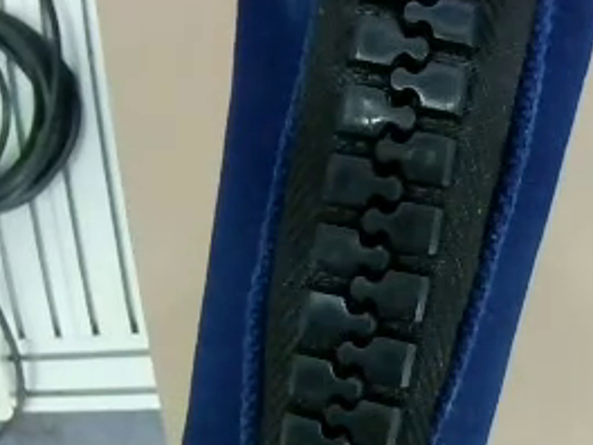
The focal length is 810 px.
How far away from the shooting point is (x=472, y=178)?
3.48 inches

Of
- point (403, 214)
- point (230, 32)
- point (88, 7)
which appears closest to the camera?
point (403, 214)

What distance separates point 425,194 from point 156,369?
0.35m

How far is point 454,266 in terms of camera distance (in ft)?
0.29

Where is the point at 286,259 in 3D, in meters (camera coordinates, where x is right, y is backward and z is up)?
(-0.001, -0.092, -0.004)

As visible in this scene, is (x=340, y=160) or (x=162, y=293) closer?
(x=340, y=160)

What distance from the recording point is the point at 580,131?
36.1 centimetres

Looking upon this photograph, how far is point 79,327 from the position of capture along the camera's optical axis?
1.858 feet

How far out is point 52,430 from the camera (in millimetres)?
1454

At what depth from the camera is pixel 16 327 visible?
572 millimetres

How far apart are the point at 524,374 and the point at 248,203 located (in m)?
0.29

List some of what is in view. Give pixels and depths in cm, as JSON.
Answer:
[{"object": "navy pouch", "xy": [376, 169], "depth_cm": 8.7}]

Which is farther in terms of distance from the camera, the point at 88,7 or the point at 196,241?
the point at 88,7

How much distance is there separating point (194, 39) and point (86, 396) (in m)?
0.32

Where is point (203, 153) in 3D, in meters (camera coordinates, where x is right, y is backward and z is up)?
(-0.044, -0.388, 0.033)

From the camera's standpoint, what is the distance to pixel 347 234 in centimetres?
8.8

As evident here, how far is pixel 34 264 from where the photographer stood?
557 millimetres
